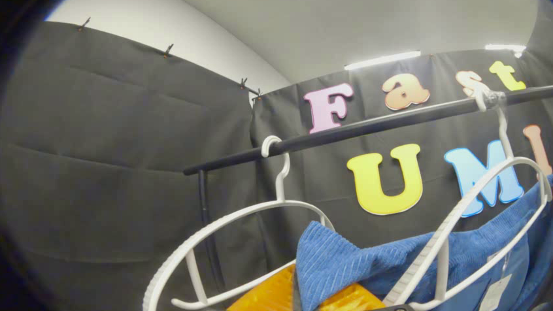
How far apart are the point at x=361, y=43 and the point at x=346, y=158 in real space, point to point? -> about 2310 mm
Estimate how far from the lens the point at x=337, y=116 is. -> about 1049 mm
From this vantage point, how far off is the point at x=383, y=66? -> about 1008 mm
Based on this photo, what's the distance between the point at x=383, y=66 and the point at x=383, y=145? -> about 608 mm
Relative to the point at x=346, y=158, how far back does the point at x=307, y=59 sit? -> about 1749 mm
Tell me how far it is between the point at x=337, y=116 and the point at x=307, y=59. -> about 2060 mm
